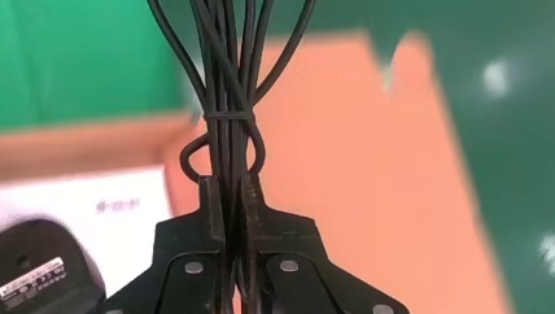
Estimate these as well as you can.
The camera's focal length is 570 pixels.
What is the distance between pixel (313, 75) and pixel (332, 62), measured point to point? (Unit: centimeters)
2.5 cm
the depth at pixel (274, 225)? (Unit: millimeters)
131 mm
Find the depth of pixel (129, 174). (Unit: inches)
14.4 in
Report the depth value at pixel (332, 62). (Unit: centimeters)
43.0 cm
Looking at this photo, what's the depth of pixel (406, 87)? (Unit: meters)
0.472 m
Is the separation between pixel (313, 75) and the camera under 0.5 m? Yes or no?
yes
